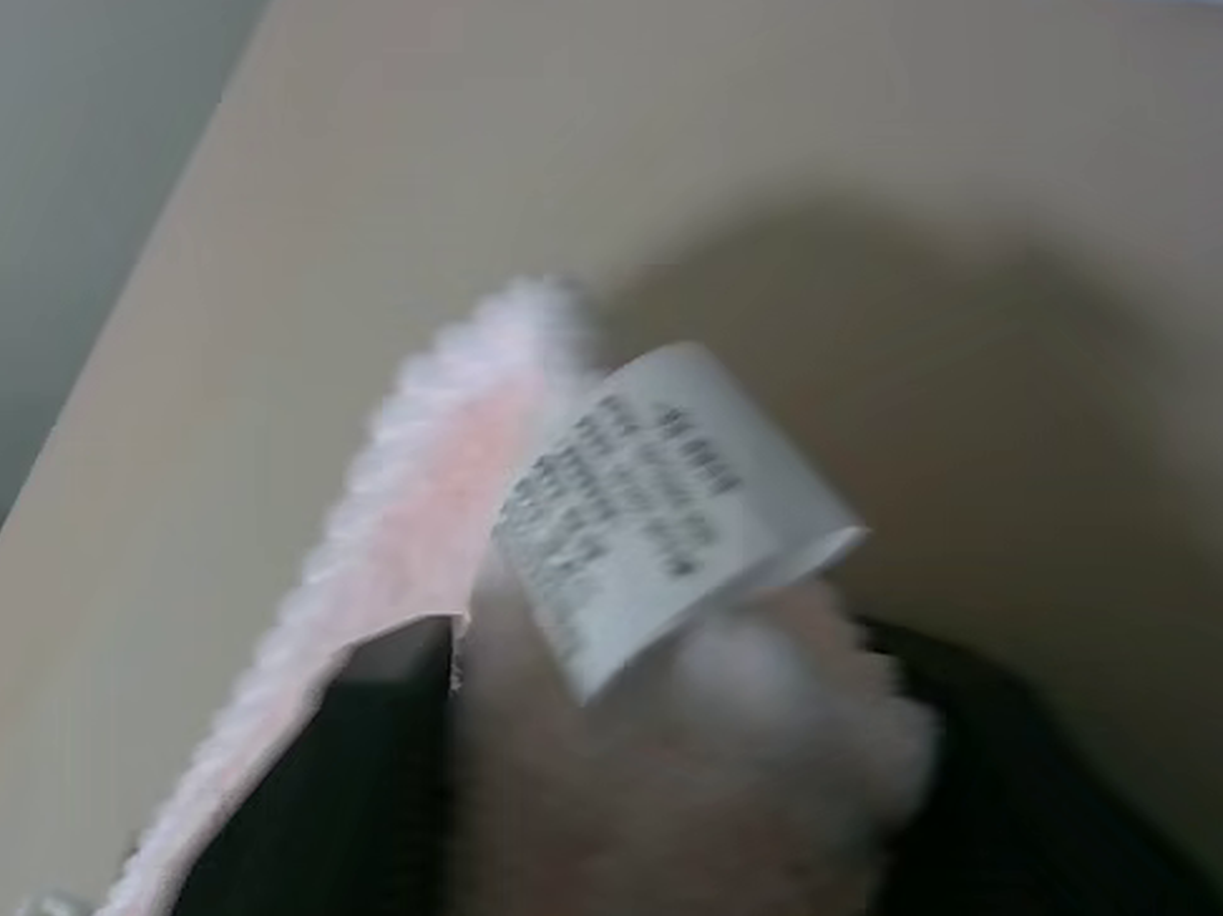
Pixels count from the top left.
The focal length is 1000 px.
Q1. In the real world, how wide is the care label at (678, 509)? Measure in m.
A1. 0.024 m.

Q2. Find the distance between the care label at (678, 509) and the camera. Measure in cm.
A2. 7.3 cm.

